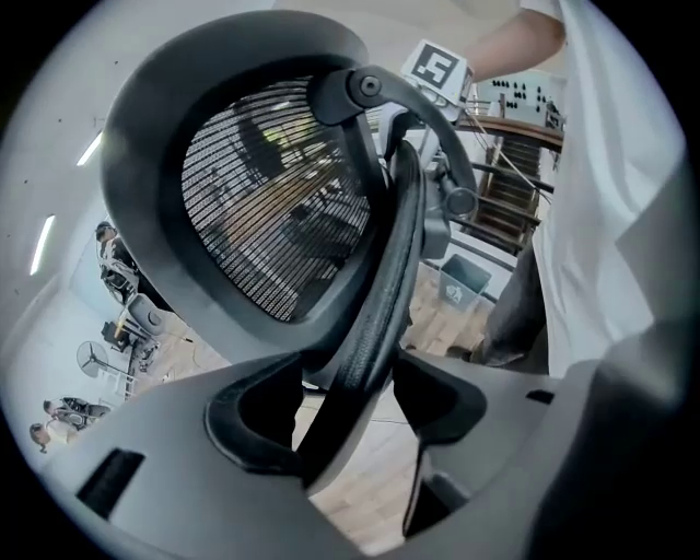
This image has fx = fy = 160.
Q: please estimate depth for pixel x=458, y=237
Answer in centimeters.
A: 105.7
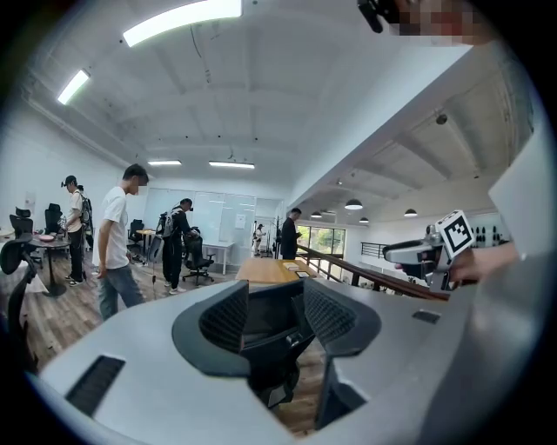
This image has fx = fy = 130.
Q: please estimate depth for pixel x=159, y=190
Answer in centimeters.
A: 385.7
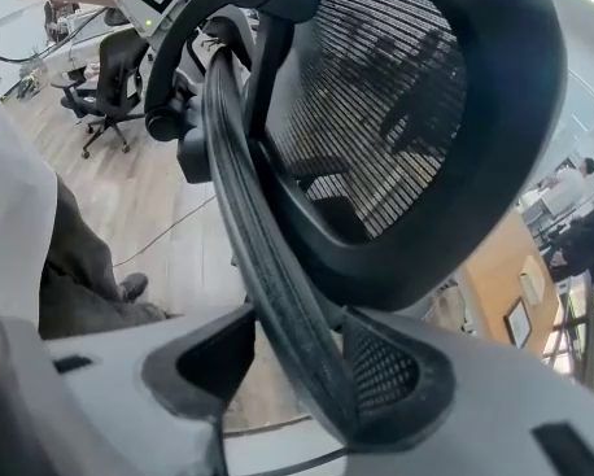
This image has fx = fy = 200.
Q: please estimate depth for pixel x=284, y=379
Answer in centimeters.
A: 89.4
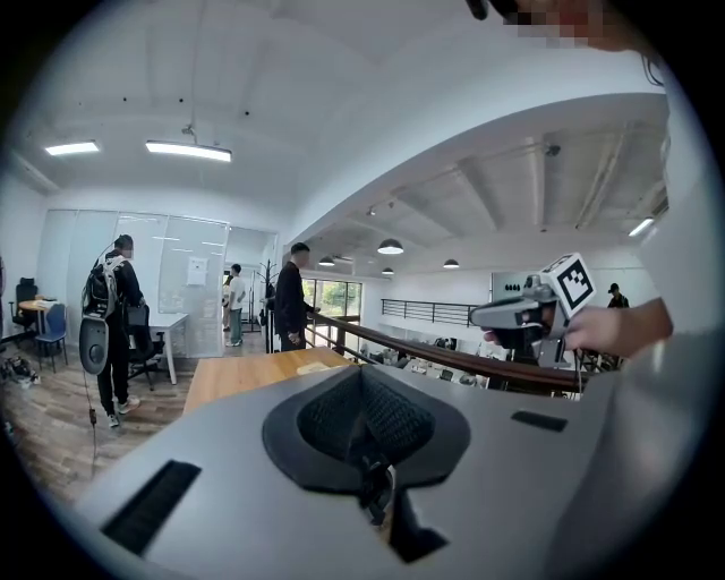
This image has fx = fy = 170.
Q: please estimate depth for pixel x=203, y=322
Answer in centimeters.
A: 229.3
